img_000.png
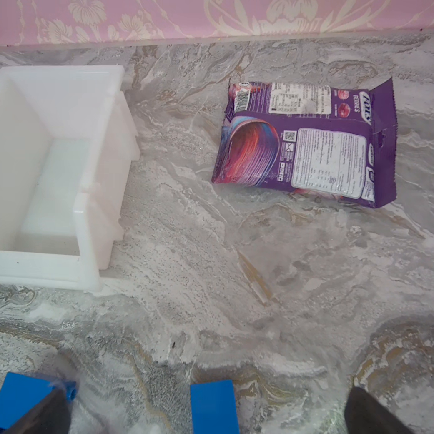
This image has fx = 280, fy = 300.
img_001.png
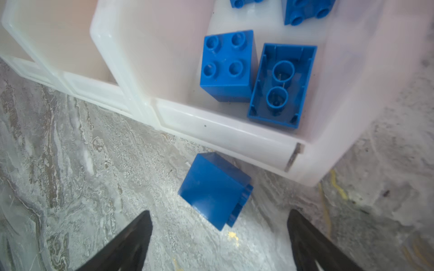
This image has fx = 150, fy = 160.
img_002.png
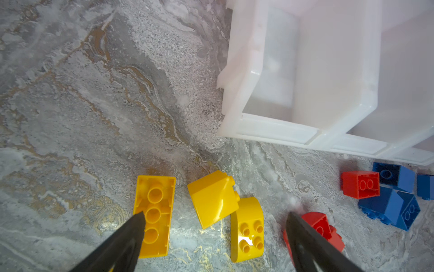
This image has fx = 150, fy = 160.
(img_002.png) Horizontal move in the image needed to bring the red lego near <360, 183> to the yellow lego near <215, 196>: left.
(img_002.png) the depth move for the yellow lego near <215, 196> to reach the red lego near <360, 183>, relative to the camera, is farther
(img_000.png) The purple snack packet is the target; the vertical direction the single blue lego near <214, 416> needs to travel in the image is up.
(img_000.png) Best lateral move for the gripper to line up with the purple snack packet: right.
